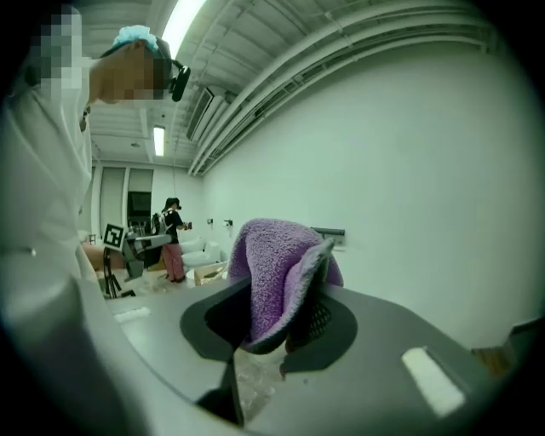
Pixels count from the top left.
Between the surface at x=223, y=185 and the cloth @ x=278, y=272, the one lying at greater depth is the surface at x=223, y=185.
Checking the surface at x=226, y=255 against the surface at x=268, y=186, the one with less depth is the surface at x=268, y=186.
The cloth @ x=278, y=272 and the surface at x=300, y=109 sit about 1.70 metres from each other.
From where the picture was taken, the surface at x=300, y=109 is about 1.21 metres away.
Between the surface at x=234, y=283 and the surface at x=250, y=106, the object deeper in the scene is the surface at x=250, y=106.
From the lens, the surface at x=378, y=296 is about 0.70 metres away.
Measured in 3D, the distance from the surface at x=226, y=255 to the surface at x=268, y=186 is 1.78 metres.
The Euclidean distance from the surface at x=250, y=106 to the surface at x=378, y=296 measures 2.36 metres.
